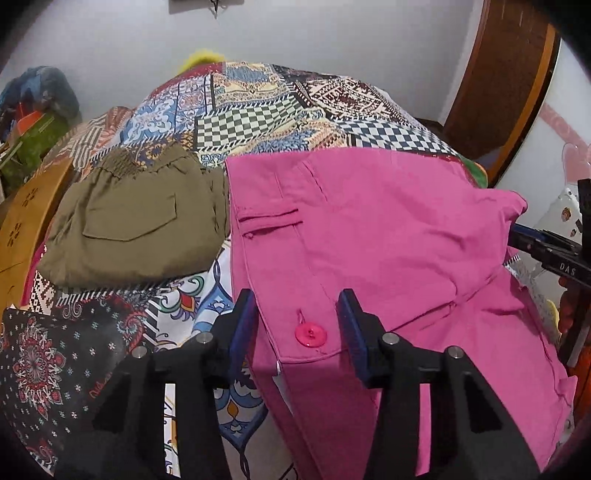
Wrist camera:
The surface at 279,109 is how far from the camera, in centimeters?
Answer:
39cm
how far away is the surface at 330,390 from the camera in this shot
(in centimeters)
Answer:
9cm
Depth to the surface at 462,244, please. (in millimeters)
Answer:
142mm
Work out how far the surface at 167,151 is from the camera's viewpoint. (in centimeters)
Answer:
27cm
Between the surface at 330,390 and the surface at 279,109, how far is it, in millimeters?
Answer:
440mm
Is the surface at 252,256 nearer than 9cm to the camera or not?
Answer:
no
